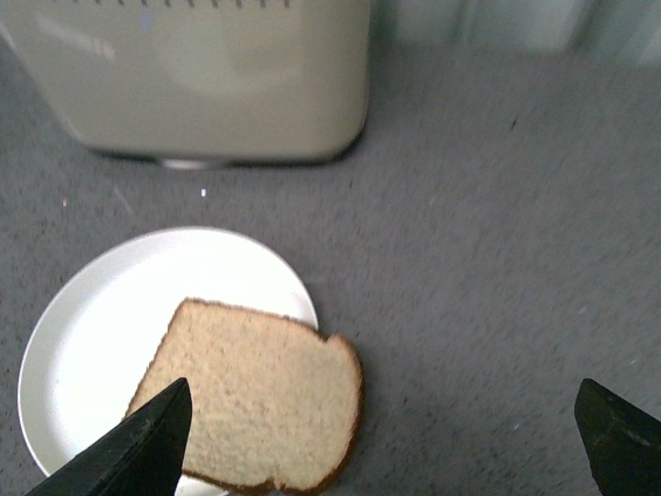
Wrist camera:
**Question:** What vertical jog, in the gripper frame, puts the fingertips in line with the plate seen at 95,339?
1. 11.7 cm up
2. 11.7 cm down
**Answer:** 2. 11.7 cm down

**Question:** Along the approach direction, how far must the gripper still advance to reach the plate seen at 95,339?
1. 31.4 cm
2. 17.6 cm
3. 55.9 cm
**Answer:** 2. 17.6 cm

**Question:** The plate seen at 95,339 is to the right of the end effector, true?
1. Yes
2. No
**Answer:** 2. No

